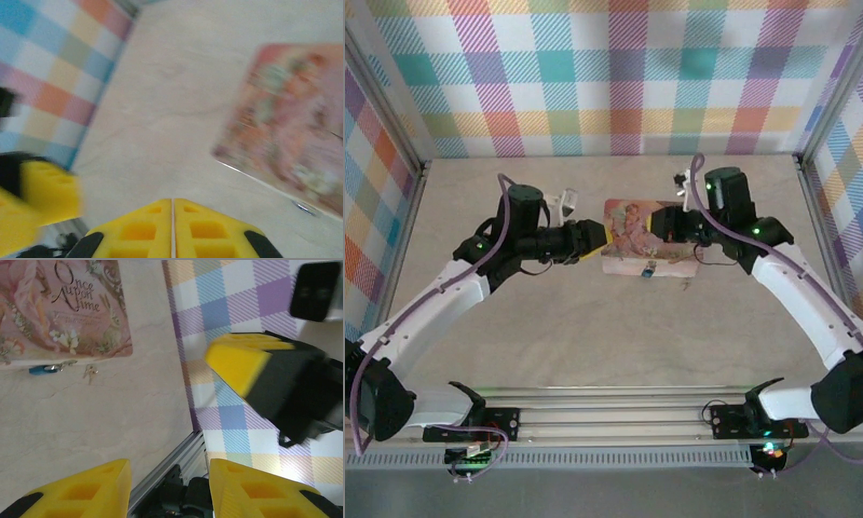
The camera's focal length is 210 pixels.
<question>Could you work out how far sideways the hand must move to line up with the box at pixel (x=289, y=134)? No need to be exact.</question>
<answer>Something like 136 mm right.</answer>
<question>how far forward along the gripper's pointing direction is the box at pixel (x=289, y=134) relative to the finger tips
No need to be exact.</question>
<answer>Still 146 mm.</answer>
